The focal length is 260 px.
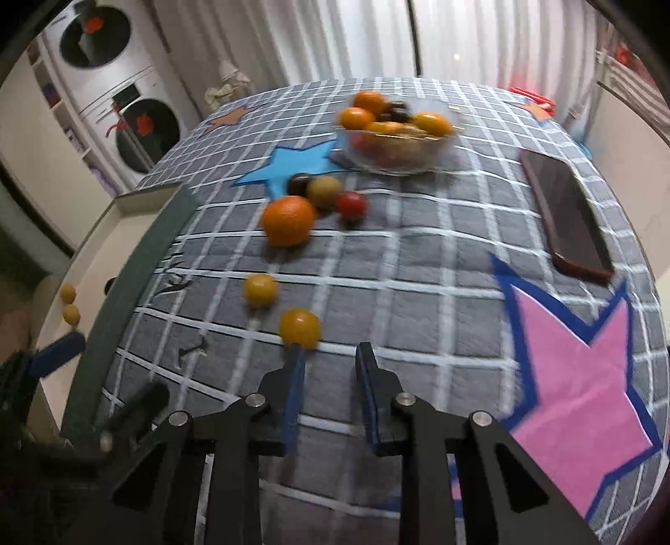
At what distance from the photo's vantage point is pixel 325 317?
0.499 feet

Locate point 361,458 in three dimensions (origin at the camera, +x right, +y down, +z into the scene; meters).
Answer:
(0.016, 0.085, 0.107)

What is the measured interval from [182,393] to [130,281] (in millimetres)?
119

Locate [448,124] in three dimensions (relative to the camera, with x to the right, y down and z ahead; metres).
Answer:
(0.098, -0.133, 0.164)

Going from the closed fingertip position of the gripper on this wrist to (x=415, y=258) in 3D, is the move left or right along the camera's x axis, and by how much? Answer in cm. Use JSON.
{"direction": "right", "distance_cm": 5.5}

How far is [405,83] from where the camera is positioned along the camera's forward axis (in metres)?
0.367

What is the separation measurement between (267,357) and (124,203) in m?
0.361

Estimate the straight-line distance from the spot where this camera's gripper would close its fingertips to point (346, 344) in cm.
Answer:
1.5

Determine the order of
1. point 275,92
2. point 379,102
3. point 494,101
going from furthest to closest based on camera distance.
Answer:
point 275,92, point 494,101, point 379,102

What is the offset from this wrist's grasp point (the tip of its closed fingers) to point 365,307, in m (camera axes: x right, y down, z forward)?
(0.020, -0.025, 0.021)

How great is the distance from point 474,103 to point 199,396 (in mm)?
513

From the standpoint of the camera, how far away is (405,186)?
19.7cm

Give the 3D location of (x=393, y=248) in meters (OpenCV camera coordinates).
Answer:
(0.043, -0.026, 0.167)

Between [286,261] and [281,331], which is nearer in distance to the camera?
[281,331]

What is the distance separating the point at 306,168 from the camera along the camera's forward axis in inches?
9.51

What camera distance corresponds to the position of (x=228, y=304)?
0.565 ft

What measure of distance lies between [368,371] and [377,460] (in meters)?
0.055

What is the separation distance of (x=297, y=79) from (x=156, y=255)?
1584 mm

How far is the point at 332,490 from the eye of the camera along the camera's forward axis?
0.327 feet

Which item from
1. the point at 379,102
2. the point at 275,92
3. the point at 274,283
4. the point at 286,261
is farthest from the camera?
the point at 275,92

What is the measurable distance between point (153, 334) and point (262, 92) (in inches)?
69.74

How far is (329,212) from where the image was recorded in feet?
0.652

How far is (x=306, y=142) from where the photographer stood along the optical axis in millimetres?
276

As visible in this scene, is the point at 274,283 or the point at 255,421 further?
the point at 274,283

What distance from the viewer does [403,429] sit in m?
0.065

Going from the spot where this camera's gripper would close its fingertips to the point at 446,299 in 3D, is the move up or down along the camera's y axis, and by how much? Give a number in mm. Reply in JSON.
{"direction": "up", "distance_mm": 29}

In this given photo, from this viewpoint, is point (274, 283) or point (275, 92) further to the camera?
point (275, 92)
